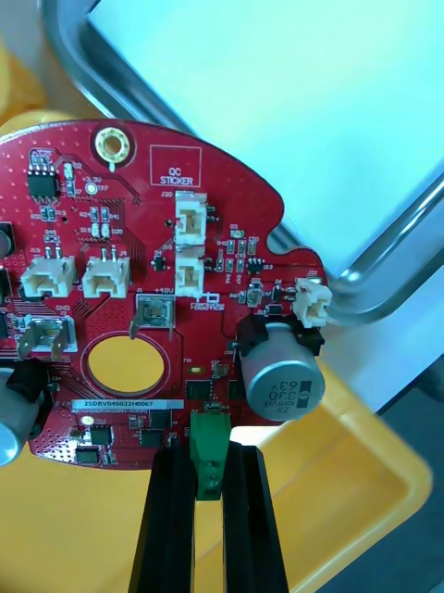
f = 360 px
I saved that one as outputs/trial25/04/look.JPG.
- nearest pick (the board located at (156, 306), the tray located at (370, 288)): The board.
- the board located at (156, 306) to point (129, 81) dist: 16.6 centimetres.
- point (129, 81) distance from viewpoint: 20.0 centimetres.
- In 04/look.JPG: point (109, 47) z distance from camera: 19.5 centimetres.
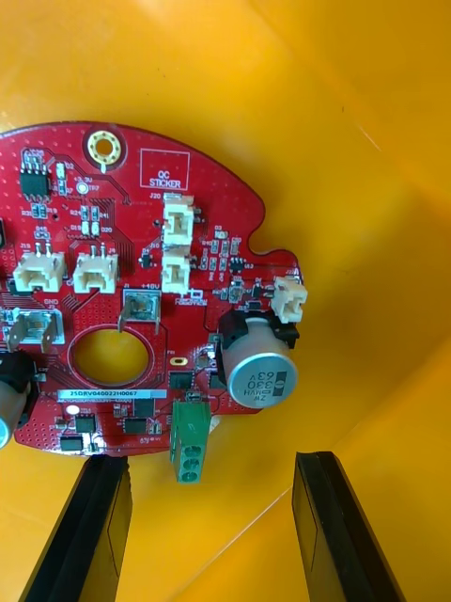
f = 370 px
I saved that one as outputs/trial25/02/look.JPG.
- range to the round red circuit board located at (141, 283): 8.3 centimetres.
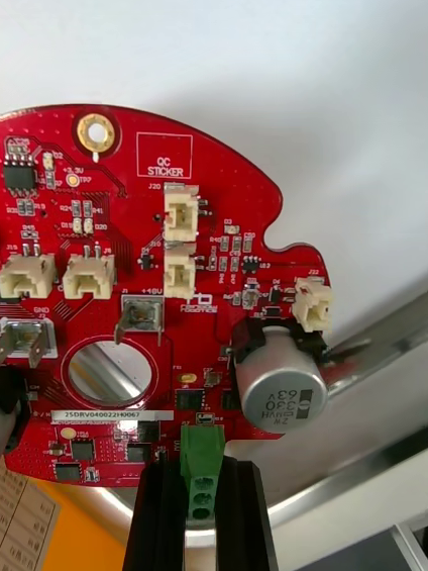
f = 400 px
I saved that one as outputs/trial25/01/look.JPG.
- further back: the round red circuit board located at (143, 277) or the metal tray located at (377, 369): The metal tray.
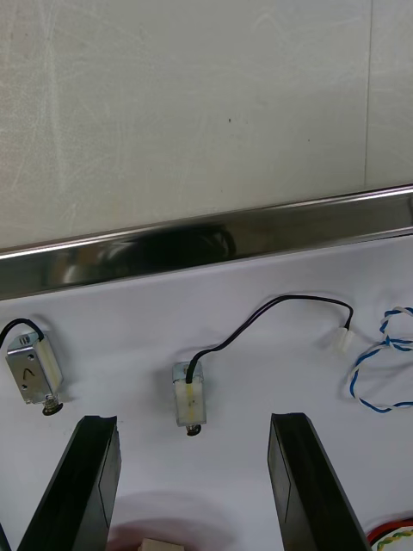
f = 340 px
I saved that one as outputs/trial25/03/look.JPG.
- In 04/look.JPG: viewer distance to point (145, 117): 19.1 centimetres.
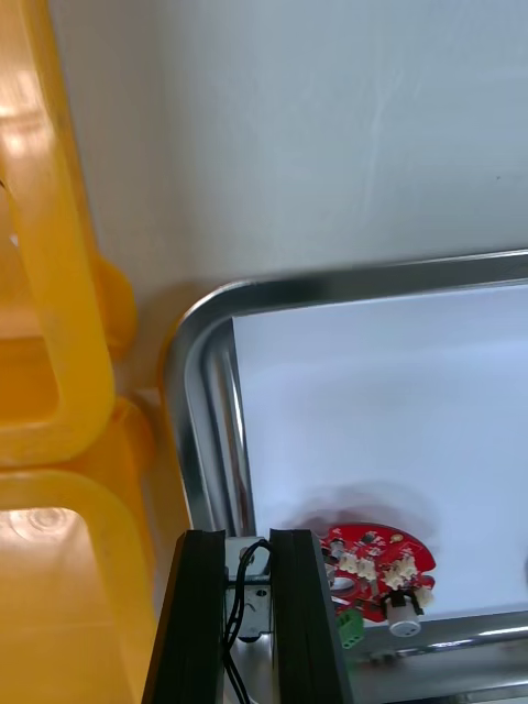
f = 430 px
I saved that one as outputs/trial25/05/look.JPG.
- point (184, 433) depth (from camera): 17.4 centimetres.
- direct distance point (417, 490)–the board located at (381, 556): 3.9 centimetres.
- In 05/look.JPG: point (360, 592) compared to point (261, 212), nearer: Point (261, 212).
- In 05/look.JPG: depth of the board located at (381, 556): 22.0 centimetres.
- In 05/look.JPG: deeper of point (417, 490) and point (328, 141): Point (417, 490).
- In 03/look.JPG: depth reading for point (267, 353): 12.7 centimetres.
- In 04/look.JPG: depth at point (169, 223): 8.0 centimetres.
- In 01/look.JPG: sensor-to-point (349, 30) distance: 10.2 centimetres.
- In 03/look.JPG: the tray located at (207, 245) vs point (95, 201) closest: The tray located at (207, 245).
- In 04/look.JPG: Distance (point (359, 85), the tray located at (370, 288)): 12.3 centimetres.
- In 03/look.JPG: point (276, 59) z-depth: 9.9 centimetres.
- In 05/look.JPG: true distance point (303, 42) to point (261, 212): 6.0 centimetres.
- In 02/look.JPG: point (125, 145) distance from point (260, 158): 3.4 centimetres.
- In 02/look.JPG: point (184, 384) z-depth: 9.9 centimetres.
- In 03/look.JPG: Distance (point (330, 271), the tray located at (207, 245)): 5.7 centimetres.
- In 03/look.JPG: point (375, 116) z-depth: 10.7 centimetres.
